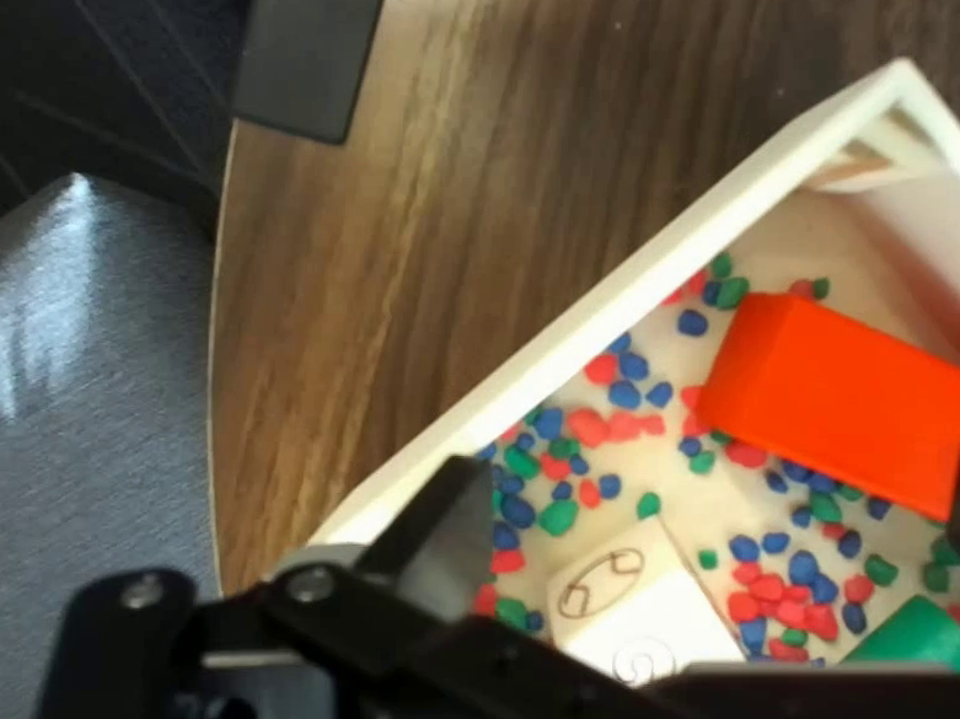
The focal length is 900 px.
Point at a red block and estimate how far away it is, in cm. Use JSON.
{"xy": [854, 402], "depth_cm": 17.7}
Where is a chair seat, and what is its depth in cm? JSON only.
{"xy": [19, 500], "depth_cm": 85.0}
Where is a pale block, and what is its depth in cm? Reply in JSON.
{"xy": [644, 604], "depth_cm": 18.3}
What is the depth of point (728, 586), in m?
0.210
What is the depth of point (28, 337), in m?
0.847
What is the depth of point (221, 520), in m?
0.211
